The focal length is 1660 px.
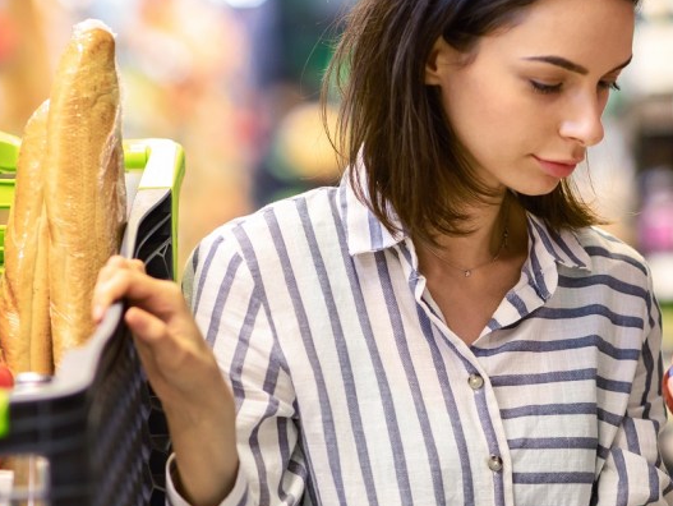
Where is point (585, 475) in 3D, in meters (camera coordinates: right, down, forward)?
(0.25, 0.22, 1.64)

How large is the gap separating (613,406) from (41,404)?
2.46 ft

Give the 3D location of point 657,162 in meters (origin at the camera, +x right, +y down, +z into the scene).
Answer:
(1.10, -0.31, 5.70)

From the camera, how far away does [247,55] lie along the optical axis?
59.5 ft

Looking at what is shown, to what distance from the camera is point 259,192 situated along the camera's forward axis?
1884 centimetres

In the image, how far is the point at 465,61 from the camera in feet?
5.37

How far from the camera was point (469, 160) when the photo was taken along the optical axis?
5.54ft

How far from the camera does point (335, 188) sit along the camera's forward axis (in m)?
1.81

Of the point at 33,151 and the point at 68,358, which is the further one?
the point at 33,151

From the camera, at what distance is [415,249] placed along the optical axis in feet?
5.56

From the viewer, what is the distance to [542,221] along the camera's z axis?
178cm

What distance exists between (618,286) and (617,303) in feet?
0.07

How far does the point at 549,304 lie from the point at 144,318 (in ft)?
1.77

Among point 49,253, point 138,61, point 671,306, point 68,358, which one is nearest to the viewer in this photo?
point 68,358

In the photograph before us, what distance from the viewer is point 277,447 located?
1605 millimetres

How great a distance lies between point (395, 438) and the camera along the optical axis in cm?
161

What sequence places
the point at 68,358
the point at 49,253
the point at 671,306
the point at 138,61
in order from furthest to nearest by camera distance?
the point at 138,61, the point at 671,306, the point at 49,253, the point at 68,358

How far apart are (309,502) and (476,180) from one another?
1.20 feet

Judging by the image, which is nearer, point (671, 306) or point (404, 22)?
point (404, 22)

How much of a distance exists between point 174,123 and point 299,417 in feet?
32.1

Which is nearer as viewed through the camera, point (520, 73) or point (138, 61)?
point (520, 73)

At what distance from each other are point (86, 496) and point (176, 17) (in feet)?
37.8

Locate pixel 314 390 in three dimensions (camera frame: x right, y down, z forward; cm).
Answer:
(-2, 13, 162)
